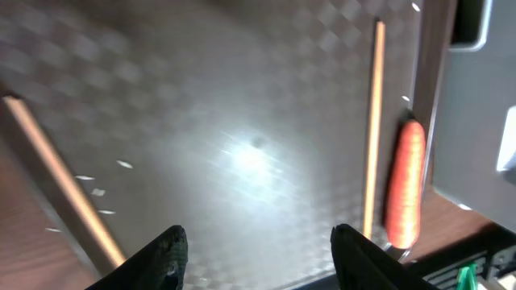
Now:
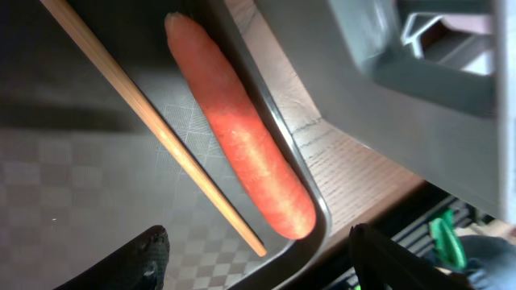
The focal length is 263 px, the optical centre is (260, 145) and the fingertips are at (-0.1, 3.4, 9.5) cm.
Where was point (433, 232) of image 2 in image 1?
[459, 276]
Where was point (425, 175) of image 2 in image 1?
[500, 221]
